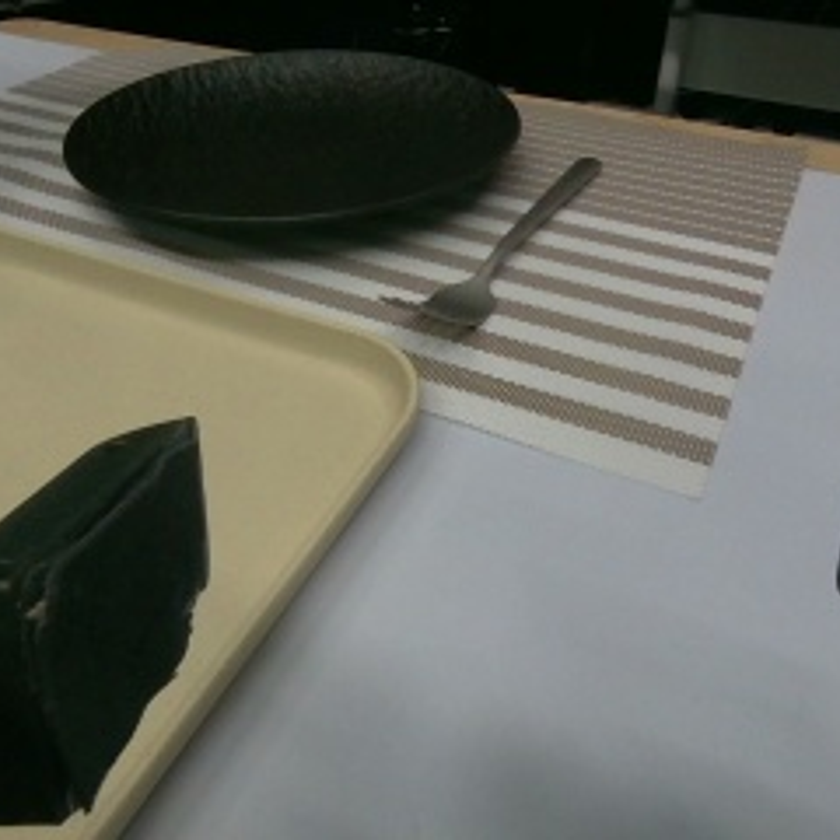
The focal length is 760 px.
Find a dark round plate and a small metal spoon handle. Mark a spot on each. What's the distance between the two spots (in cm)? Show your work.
Dark round plate: at (306, 134), depth ≈ 37.9 cm
Small metal spoon handle: at (586, 169), depth ≈ 36.1 cm
Gap in the image plane ≈ 13.8 cm
Depth gap = 37.9 - 36.1 = 1.8 cm
Straight-line distance = sqrt(gap in the image plane^2 + depth gap^2) = sqrt(13.8^2 + 1.8^2) = 13.9 cm
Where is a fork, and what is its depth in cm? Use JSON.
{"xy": [460, 306], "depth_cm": 27.7}
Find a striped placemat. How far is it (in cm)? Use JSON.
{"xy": [593, 376], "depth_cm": 24.9}
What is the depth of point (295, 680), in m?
0.168
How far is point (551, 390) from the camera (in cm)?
24.4
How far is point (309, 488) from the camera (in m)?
0.208
